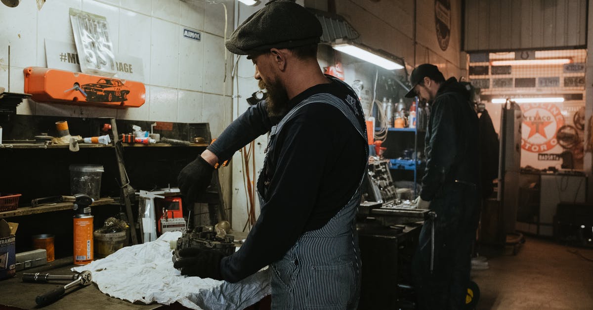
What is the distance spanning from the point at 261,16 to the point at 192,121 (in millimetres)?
2193

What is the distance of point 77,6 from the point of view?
2641mm

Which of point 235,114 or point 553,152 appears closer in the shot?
point 235,114

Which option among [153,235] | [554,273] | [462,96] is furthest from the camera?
[554,273]

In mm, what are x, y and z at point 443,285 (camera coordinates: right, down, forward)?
(1047, 933, 3336)

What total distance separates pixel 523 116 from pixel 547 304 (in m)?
5.54

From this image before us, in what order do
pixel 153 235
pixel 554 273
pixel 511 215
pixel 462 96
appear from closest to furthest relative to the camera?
pixel 153 235 → pixel 462 96 → pixel 554 273 → pixel 511 215

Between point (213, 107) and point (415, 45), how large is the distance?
391 centimetres

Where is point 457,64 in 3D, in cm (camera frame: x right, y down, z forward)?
(301, -169, 870)

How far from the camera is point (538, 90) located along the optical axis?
9.08 meters

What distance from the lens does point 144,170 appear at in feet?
10.0

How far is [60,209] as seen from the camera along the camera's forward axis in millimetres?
2344

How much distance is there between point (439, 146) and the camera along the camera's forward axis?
3.41m

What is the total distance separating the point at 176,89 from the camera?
3.33 meters

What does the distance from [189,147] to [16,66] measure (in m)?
1.21

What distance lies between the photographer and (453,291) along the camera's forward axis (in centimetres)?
345

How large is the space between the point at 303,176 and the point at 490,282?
184 inches

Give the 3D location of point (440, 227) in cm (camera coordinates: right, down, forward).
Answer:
(104, 52, 336)

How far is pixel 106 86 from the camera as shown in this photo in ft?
8.75

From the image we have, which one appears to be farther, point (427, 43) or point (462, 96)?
point (427, 43)

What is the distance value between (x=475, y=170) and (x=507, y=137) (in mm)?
3594

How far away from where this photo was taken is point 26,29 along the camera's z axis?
2410mm

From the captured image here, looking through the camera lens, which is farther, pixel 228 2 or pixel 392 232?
pixel 228 2
